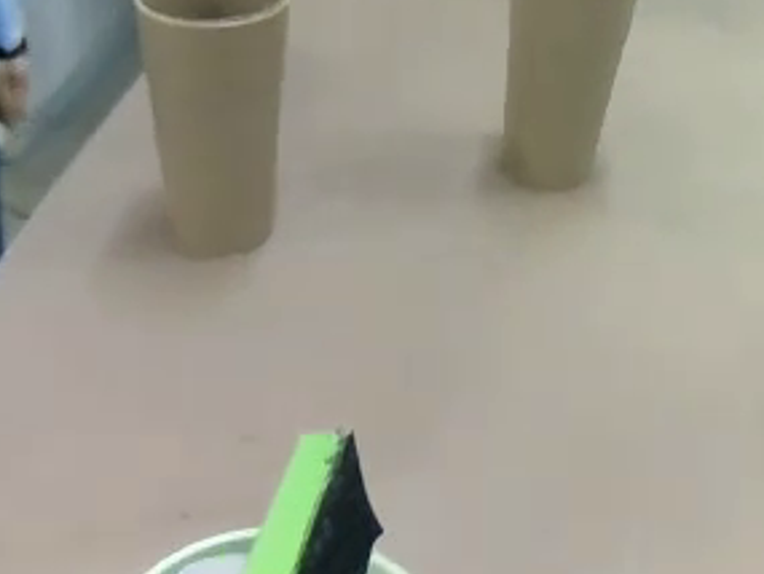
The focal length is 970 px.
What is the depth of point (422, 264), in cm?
60.1
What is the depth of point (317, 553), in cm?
11.6
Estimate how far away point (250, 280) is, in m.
0.567
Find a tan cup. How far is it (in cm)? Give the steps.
Location: (218, 199)
Endpoints: (155, 116), (280, 102)
Size in the image = √((280 - 155)² + (116 - 102)²) = 126 px
True size ≈ 7.3 cm
Distance = focal length × true size / size in the image = 970 × 7.3 / 126 = 56.2 cm
